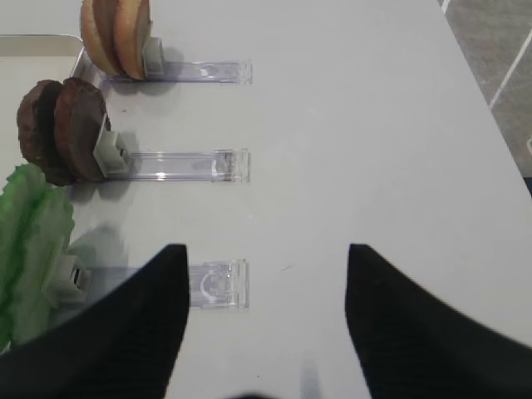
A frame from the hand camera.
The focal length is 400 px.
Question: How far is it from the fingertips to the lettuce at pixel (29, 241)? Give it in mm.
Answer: 189 millimeters.

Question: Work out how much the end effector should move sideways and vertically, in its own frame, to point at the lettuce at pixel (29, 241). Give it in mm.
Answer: 142 millimeters to the left / 53 millimeters down.

